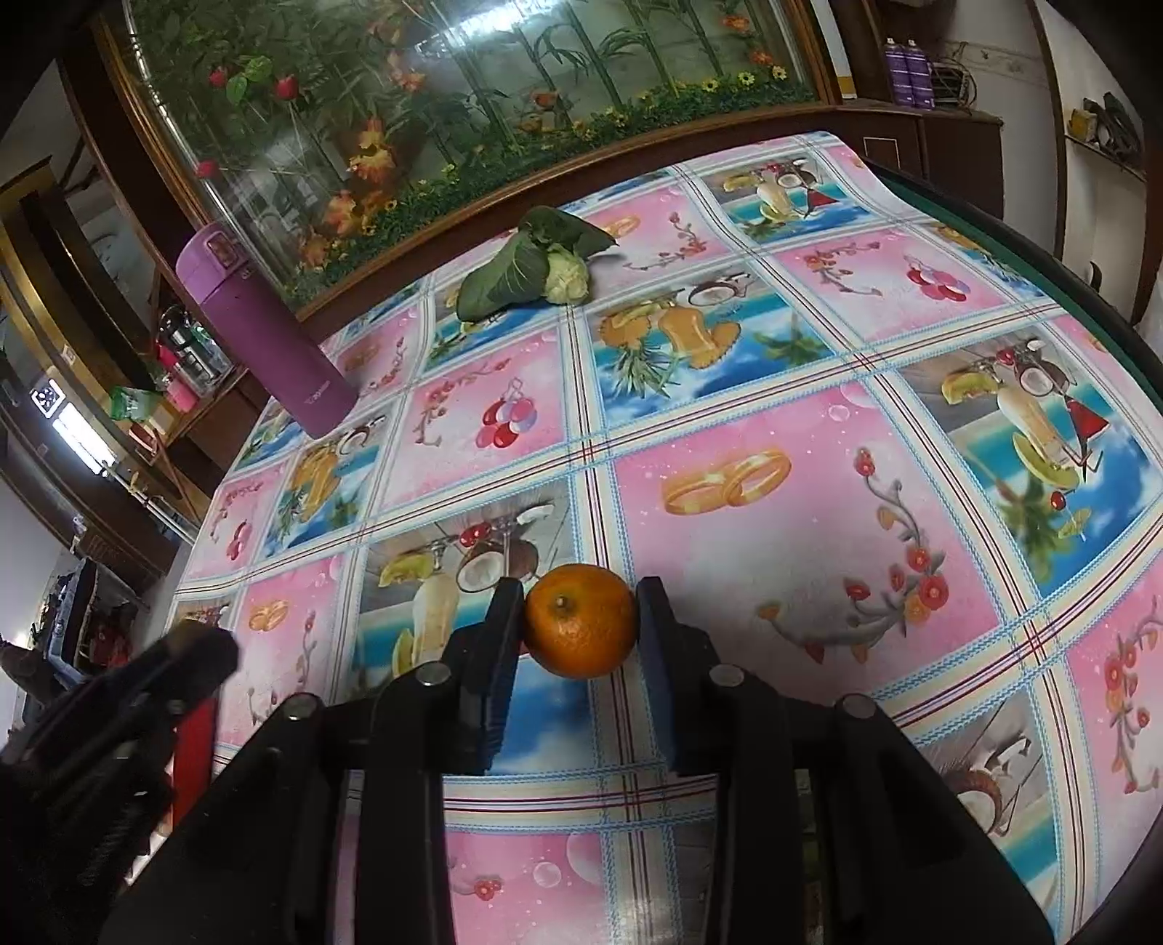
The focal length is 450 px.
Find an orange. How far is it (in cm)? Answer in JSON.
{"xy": [579, 620], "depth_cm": 10.4}
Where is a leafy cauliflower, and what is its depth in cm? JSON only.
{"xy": [535, 270], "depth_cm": 30.6}
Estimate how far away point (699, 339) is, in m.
0.240
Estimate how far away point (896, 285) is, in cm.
20.5
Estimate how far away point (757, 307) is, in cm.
23.9
